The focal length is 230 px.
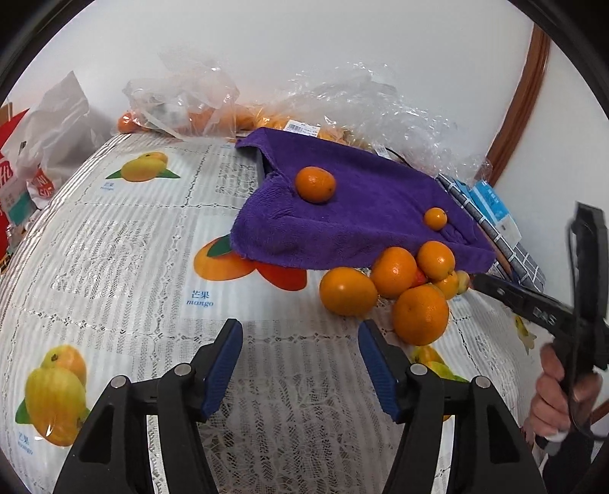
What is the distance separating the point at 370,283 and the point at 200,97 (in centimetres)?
27.1

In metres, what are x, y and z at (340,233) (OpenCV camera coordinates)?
(0.028, -0.021, 0.159)

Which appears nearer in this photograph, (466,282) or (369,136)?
(466,282)

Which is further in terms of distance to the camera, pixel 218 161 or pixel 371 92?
pixel 371 92

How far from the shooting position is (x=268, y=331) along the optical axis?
13.5cm

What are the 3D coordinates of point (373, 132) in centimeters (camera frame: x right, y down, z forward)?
(14.5, -26.3, 39.9)

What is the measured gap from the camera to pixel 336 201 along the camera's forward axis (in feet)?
0.823

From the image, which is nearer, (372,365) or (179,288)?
(372,365)

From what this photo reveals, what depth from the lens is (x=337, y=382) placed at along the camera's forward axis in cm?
12.3

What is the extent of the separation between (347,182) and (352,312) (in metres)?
0.206

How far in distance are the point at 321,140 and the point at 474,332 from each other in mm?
314

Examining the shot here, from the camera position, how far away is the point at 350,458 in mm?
90

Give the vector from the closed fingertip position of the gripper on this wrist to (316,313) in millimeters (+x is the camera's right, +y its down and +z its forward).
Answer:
(11, -2, 23)

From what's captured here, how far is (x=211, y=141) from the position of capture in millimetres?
287

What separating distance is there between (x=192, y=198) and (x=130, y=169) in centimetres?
10.1

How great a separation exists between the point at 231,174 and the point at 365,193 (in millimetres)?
171

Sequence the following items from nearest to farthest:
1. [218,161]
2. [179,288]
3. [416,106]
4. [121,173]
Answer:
[179,288]
[121,173]
[218,161]
[416,106]

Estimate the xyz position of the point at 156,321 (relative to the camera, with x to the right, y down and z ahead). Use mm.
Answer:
(-84, 34, 115)

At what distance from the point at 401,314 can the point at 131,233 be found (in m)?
0.211

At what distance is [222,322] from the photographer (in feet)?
0.424

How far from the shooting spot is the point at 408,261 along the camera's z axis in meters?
0.164

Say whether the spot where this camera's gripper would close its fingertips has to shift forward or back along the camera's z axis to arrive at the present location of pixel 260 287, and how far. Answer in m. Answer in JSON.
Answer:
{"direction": "forward", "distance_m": 0.023}

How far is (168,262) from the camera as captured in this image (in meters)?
0.144

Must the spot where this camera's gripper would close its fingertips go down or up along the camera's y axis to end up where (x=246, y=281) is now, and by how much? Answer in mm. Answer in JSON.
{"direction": "up", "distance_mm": 23}

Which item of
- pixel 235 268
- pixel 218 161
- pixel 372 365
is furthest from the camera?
pixel 218 161

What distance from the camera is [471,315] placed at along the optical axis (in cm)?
20.2

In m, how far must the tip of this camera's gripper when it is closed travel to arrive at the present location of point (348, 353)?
0.039
